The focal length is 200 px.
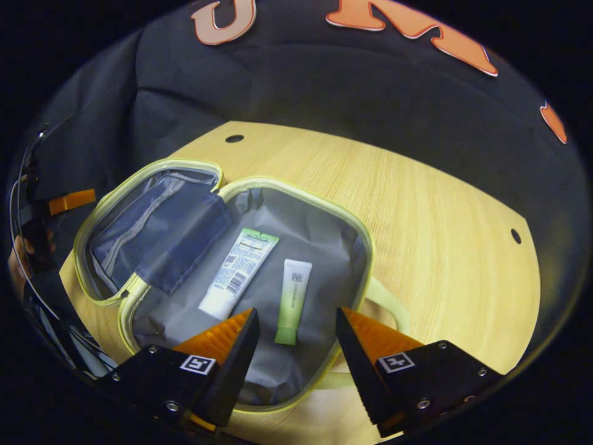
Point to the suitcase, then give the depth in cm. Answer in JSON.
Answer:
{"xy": [365, 247], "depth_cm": 22.0}

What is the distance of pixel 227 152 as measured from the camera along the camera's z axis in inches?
18.93

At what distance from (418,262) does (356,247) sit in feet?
0.422

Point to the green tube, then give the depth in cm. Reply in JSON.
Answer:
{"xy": [291, 300], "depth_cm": 22.5}

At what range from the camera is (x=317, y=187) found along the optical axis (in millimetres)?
385

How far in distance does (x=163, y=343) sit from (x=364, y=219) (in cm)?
37.8

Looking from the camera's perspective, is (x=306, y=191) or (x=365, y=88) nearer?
(x=306, y=191)

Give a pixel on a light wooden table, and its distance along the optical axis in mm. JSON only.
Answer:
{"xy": [440, 222], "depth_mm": 329}

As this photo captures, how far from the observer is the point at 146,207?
0.946 feet

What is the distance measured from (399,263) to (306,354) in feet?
0.663

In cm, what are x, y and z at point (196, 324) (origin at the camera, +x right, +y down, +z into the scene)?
(-12.2, 13.9, 19.0)

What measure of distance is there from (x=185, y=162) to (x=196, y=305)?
0.932ft

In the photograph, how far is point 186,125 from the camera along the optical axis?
0.654 meters

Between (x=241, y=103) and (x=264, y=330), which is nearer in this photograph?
(x=264, y=330)

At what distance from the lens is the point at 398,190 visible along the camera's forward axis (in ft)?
1.265

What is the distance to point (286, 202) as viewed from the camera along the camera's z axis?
0.285 metres

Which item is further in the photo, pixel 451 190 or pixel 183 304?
pixel 451 190

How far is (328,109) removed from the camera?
1.502 feet

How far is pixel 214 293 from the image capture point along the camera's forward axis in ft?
0.682

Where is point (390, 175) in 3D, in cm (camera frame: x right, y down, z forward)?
(21.7, -12.6, 42.0)
